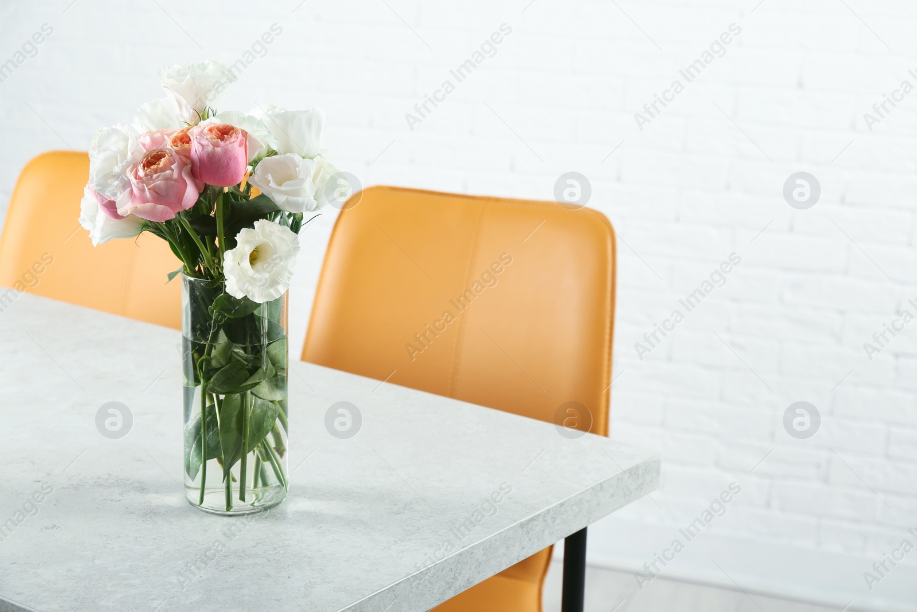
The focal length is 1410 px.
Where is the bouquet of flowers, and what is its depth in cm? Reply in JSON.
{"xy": [223, 258], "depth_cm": 135.4}
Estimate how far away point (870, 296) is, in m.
2.769
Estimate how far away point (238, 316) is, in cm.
137.7
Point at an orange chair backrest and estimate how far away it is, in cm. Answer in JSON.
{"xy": [470, 299], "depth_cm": 200.3}
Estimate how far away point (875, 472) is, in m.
2.829
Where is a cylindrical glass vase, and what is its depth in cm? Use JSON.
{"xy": [233, 399], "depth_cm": 138.6}
